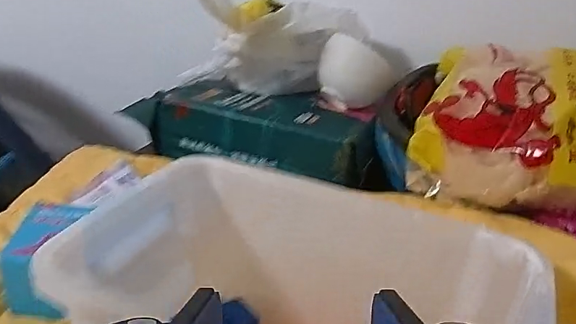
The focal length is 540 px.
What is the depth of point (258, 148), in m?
0.619
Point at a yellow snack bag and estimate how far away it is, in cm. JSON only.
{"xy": [535, 130], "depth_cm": 43.4}
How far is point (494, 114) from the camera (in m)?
0.454
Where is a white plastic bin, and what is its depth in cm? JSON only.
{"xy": [362, 231], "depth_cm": 36.4}
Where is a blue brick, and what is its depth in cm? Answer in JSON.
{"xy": [240, 322], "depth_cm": 39.3}
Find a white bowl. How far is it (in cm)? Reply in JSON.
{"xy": [352, 67], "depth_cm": 62.4}
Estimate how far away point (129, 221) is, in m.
0.334
